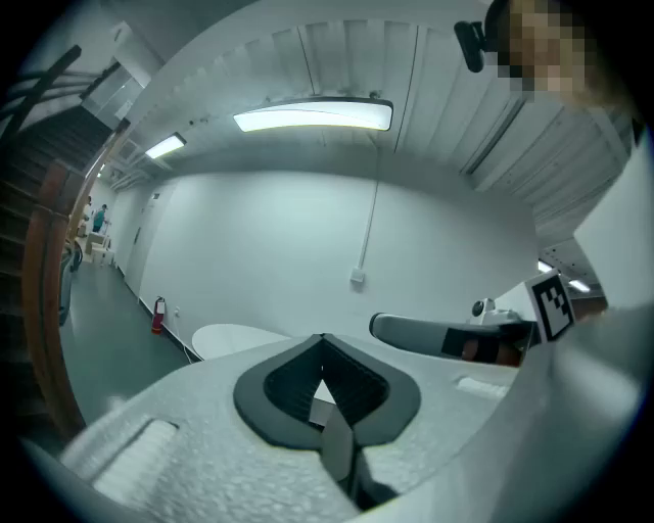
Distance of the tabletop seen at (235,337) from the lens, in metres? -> 0.855 m.
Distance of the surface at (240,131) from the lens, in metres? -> 1.272 m.
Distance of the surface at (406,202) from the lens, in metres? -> 1.160 m.
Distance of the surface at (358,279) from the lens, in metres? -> 1.100 m.
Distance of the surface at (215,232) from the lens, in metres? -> 1.396 m.
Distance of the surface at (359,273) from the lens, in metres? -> 1.110 m.
